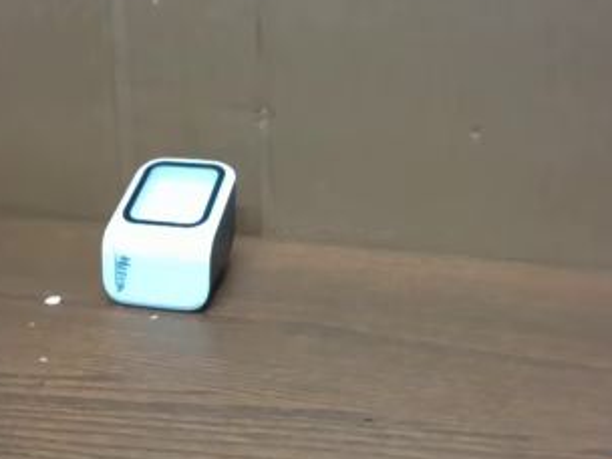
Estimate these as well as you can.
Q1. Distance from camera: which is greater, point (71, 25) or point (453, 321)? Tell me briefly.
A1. Point (71, 25), I'd say.

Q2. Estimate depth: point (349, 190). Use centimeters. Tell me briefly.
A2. Point (349, 190) sits about 62.8 cm away.

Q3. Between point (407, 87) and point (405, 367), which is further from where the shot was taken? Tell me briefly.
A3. Point (407, 87) is farther.

